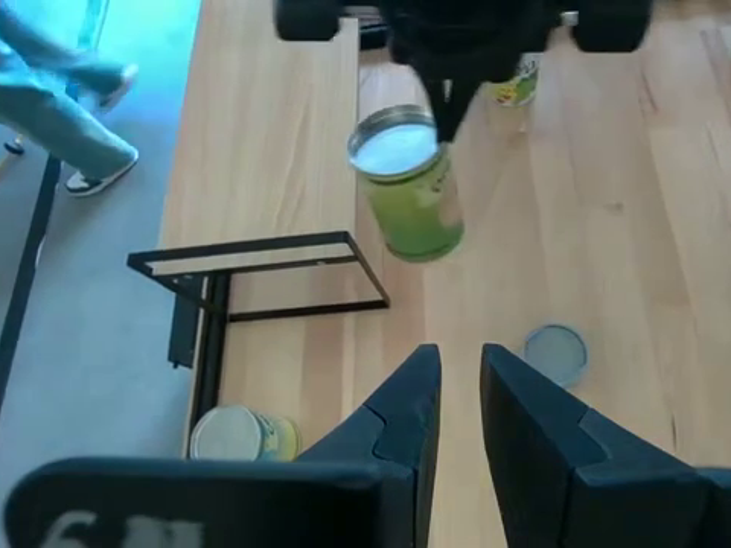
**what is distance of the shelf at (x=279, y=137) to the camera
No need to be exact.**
20 inches.

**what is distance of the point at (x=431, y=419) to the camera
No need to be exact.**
3 inches.

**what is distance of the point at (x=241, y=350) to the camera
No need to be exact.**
23 inches.

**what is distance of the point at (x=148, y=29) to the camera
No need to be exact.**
87 inches.

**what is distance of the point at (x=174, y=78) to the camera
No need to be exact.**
81 inches.

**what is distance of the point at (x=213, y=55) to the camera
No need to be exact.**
23 inches.

